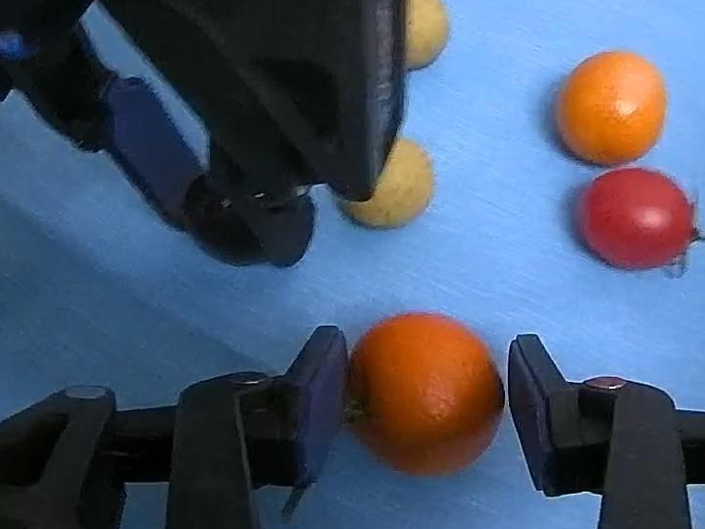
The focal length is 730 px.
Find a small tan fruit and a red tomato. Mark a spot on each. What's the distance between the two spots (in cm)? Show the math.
Small tan fruit: at (402, 193), depth ≈ 20.5 cm
Red tomato: at (636, 215), depth ≈ 20.6 cm
Gap across the image ≈ 6.8 cm
Depth gap = 20.6 - 20.5 = 0.1 cm
Total distance = √(gap across the image² + depth gap²) = √(6.8² + 0.1²) = 6.8 cm
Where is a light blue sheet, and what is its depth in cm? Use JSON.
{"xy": [5, 273], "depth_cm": 19.5}
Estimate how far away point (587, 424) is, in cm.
9.5
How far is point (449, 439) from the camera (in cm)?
13.4
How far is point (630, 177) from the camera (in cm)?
21.3
